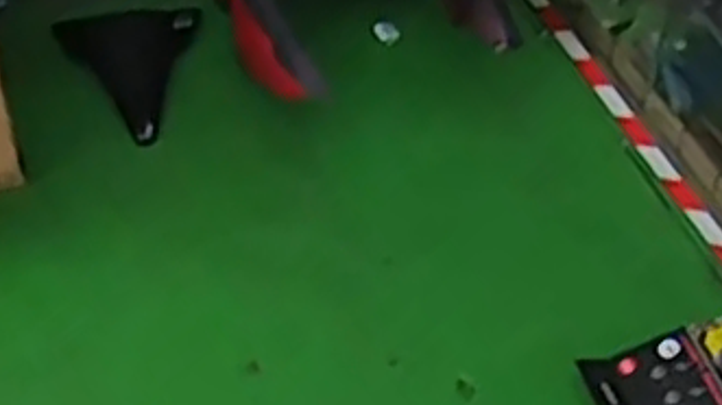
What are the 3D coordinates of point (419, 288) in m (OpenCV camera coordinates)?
(0.091, 0.133, 1.881)

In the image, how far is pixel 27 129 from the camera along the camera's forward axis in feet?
6.934

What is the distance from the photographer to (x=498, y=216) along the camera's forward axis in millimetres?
1980

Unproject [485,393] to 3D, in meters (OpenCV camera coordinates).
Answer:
(0.175, 0.269, 1.707)

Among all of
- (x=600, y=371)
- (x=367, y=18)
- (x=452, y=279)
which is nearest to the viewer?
(x=600, y=371)

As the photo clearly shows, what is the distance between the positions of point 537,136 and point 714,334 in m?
0.590

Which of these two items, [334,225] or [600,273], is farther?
[334,225]

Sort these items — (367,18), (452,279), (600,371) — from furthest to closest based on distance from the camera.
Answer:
(367,18)
(452,279)
(600,371)

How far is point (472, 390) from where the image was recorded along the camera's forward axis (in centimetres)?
171.1

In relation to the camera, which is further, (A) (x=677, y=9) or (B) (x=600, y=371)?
(A) (x=677, y=9)

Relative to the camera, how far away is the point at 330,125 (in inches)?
85.63

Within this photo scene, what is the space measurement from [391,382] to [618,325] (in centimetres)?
33.7

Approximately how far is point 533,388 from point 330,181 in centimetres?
58.3

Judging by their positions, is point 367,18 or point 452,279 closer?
point 452,279

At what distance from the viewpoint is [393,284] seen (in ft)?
6.242

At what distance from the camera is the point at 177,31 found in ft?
7.421

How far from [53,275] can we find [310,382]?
1.495ft

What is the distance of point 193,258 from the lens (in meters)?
1.911

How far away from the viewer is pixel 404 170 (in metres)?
2.108

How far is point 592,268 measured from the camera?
1.822 meters

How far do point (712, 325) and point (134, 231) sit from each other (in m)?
0.895

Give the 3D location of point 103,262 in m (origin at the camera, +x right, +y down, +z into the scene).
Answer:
(-0.394, 0.093, 1.910)

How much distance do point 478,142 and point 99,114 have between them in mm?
653
